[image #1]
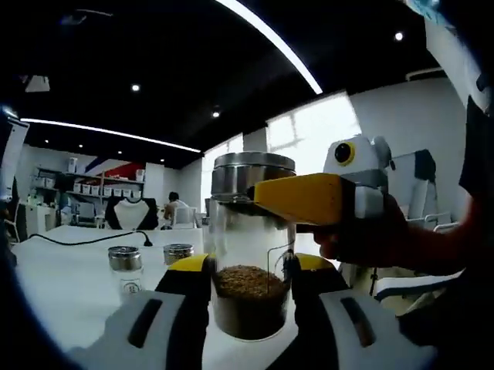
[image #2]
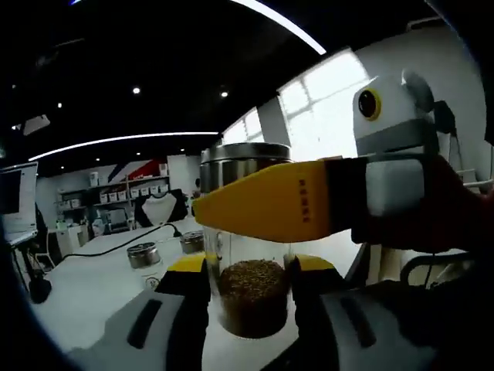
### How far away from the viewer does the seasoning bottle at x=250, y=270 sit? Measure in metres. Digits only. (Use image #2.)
0.079

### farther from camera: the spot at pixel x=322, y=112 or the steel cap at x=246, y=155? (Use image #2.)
spot at pixel x=322, y=112

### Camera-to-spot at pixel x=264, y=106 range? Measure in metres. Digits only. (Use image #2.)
3.125

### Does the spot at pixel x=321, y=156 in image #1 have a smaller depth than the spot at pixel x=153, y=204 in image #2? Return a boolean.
False

